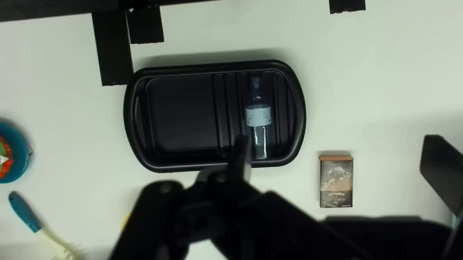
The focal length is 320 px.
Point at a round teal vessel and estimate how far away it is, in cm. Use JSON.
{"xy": [21, 155], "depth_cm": 48.1}
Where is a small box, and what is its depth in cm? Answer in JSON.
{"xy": [336, 182], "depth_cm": 47.3}
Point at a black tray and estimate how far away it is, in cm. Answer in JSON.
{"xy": [183, 113], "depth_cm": 47.6}
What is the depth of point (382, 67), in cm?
45.5
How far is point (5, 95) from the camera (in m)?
0.478
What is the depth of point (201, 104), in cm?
47.2
